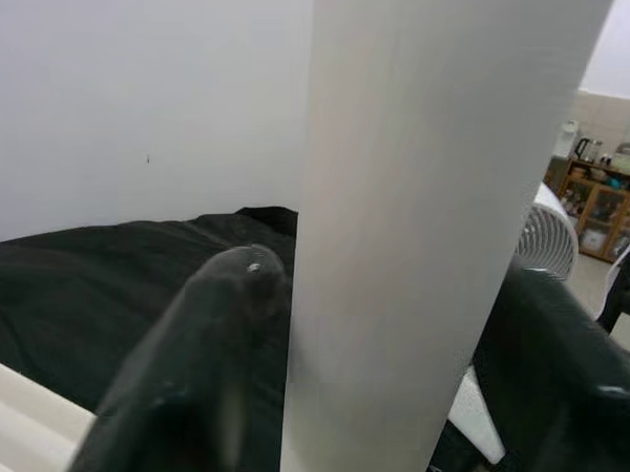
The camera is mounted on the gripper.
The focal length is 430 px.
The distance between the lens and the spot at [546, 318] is 6.6cm.
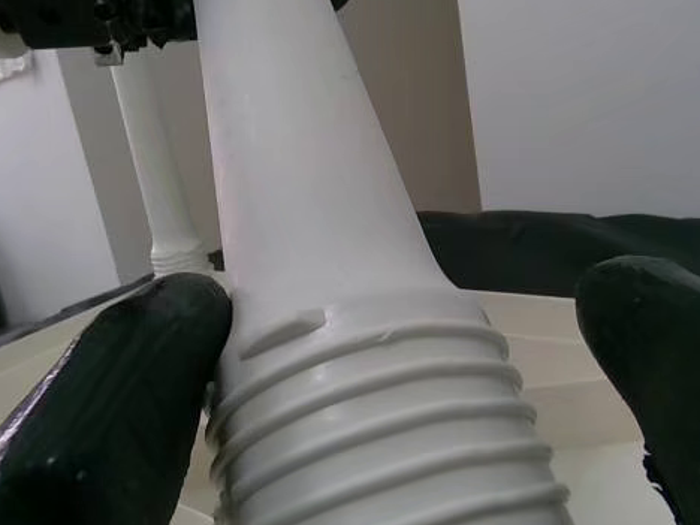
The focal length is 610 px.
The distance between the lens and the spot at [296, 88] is 10.9cm.
